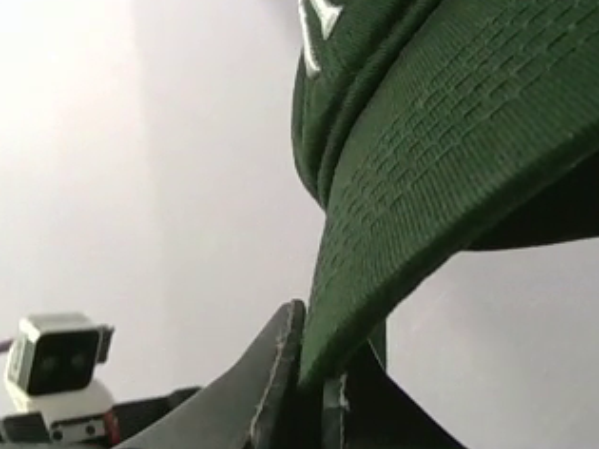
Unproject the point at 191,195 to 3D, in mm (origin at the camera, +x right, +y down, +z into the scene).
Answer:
(-121, -33, 851)

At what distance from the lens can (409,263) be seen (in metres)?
0.101

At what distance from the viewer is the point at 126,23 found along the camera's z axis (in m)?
0.851

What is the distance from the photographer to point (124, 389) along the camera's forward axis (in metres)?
0.883

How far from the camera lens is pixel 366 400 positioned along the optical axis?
9.6 cm

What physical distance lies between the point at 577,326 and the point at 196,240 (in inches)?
16.89

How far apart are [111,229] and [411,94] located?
2.571 ft

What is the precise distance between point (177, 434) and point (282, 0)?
0.774 metres

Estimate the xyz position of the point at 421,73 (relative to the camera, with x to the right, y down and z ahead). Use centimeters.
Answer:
(2.1, -2.6, 12.6)

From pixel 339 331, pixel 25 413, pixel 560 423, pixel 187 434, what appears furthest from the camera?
pixel 560 423

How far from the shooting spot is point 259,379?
10.6cm

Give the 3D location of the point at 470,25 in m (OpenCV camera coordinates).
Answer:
(0.028, -0.032, 0.121)

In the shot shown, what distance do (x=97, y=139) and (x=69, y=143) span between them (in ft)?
0.116

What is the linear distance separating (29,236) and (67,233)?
0.048 m

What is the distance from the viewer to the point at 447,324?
2.638ft

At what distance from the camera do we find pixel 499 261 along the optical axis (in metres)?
0.789

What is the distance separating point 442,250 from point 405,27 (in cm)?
5.2

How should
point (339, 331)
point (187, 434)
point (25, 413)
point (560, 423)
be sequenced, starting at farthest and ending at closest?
1. point (560, 423)
2. point (25, 413)
3. point (339, 331)
4. point (187, 434)

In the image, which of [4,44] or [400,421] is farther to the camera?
[4,44]

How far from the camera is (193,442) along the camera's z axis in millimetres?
82

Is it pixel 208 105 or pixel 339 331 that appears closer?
pixel 339 331

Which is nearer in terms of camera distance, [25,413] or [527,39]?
[527,39]

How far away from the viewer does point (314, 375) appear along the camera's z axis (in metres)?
0.109
